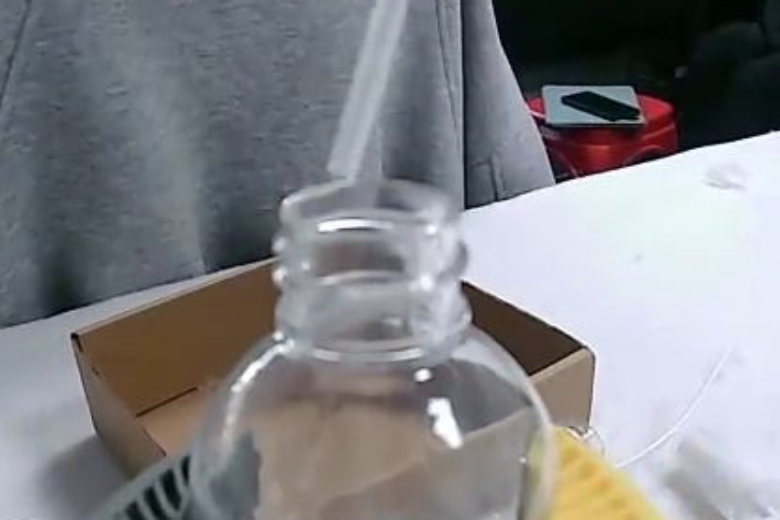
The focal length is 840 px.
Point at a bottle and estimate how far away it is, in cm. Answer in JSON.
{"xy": [373, 453], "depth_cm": 11.7}
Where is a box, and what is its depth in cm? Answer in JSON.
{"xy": [152, 361], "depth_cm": 37.8}
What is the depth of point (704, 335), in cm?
42.9
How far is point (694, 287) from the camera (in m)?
0.474
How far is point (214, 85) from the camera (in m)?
0.452
